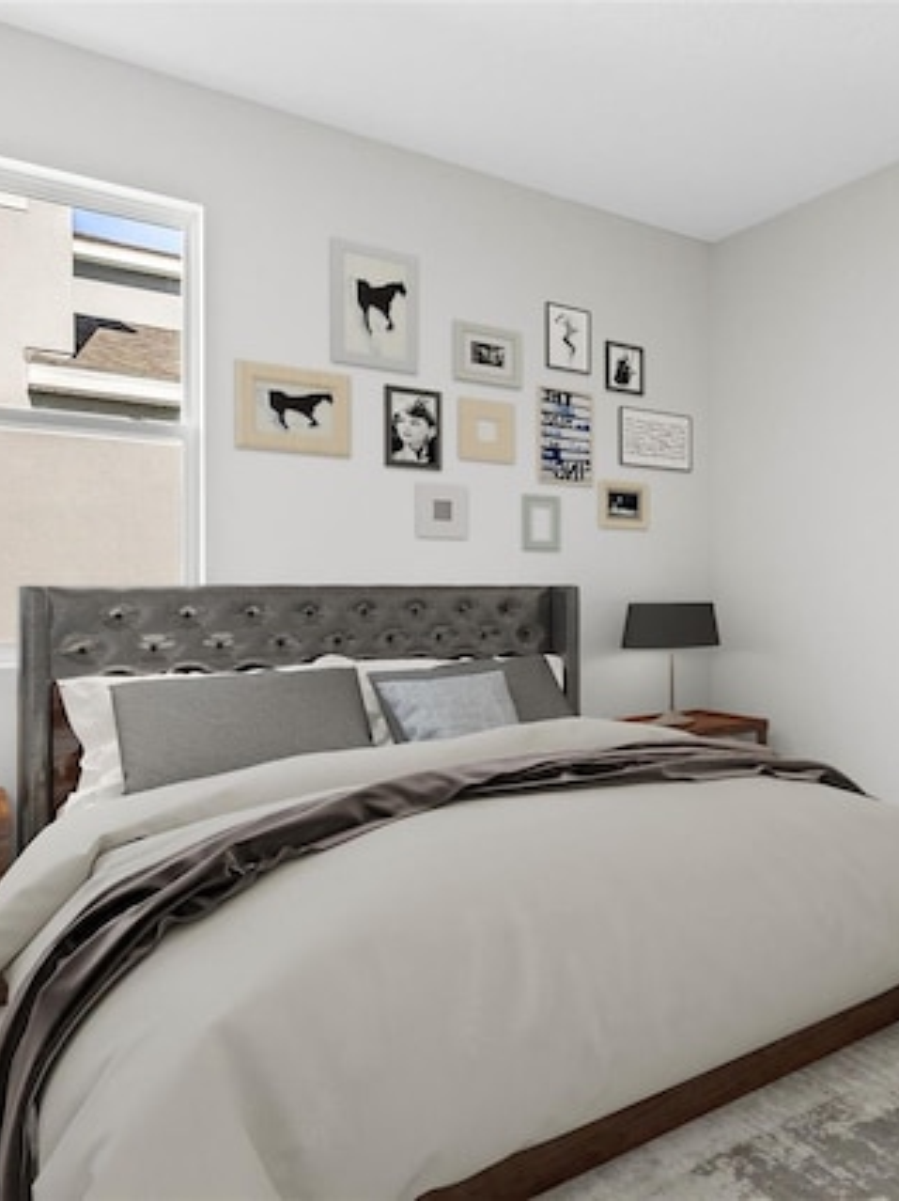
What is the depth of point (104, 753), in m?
2.78
